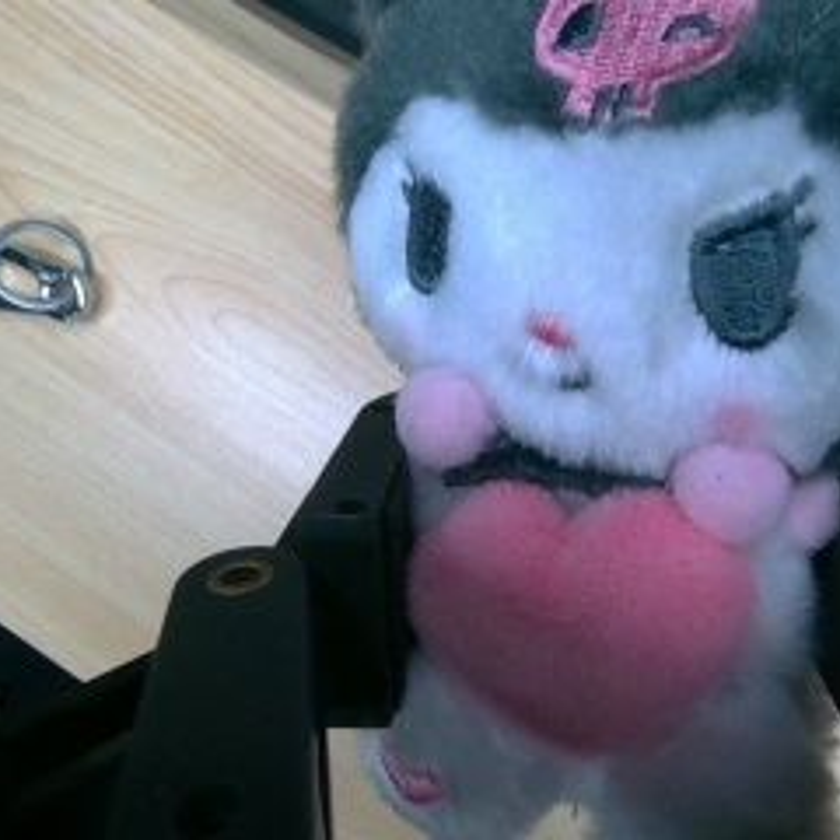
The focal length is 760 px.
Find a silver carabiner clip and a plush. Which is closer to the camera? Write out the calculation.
Silver carabiner clip: at (61, 299), depth: about 25.5 cm
Plush: at (715, 211), depth: about 6.5 cm
Depths: 6.5 < 25.5
Closer: plush
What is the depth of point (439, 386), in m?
0.076
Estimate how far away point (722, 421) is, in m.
0.072
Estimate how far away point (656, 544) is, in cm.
7.3
